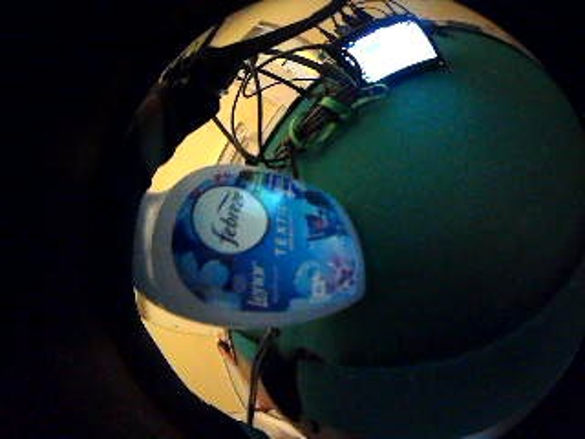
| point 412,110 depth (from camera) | 102 millimeters. |
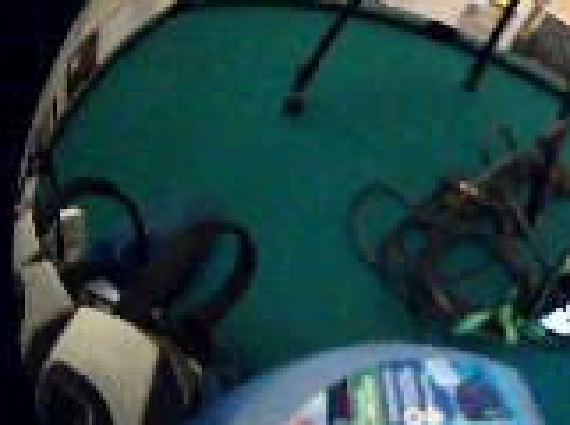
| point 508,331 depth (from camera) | 200 millimeters. |
